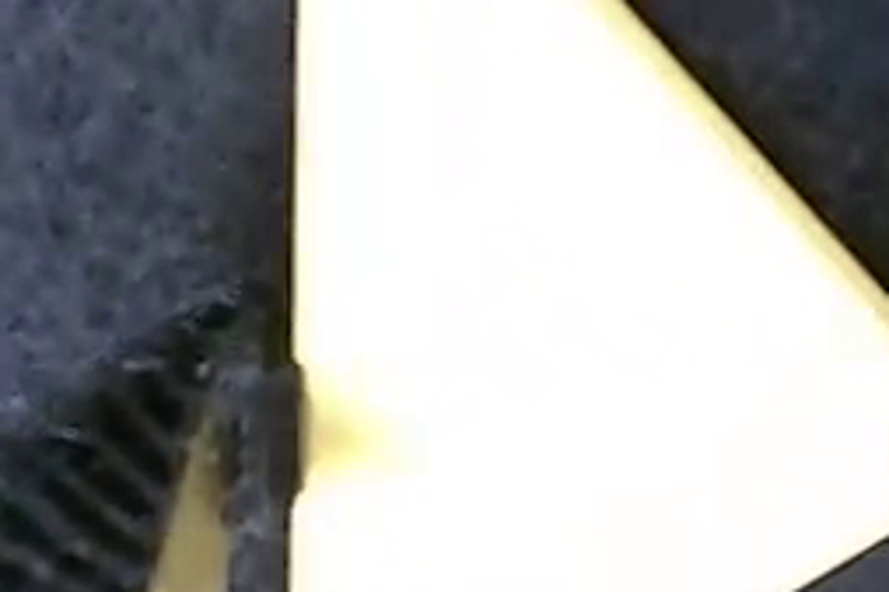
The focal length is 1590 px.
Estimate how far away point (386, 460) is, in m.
0.12
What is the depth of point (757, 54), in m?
0.11
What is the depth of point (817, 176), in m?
0.11
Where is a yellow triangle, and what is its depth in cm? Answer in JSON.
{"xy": [621, 401], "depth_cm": 11.5}
